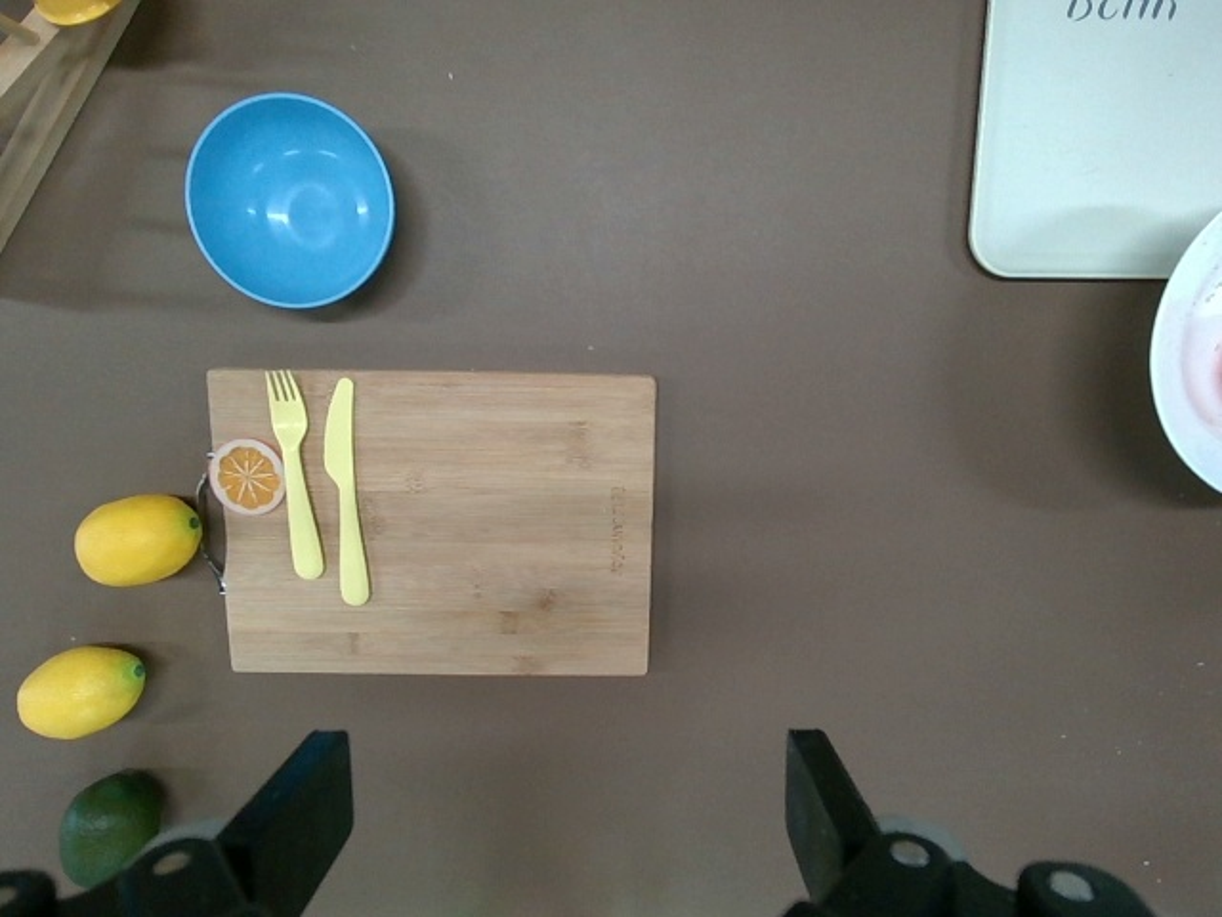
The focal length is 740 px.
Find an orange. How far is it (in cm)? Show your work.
Location: (243, 469)
Edges: (246, 440), (246, 514)
Size in the image = 514 - 440 = 74 px
True size: about 5.6 cm
Depth = focal length * true size / size in the image = 740 * 5.6 / 74 = 56.0 cm
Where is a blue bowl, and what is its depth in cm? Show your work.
Location: (291, 199)
Edges: (199, 245), (378, 155)
Size in the image = sqrt((378 - 199)^2 + (245 - 155)^2) = 200 px
True size: about 13.3 cm
Depth = focal length * true size / size in the image = 740 * 13.3 / 200 = 49.2 cm
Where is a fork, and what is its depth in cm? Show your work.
Location: (287, 405)
Edges: (282, 371), (311, 577)
Size in the image = sqrt((311 - 282)^2 + (577 - 371)^2) = 208 px
True size: about 15.7 cm
Depth = focal length * true size / size in the image = 740 * 15.7 / 208 = 55.9 cm
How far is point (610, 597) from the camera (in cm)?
57.9
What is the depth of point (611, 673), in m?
0.59
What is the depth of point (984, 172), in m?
0.54
